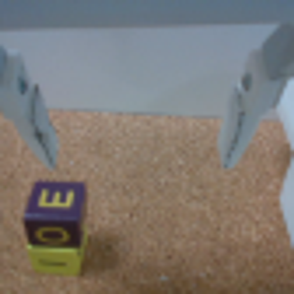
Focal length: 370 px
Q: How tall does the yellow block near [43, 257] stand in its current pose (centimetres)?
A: Roughly 3.5 cm
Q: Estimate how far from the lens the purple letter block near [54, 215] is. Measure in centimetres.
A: Roughly 24.0 cm
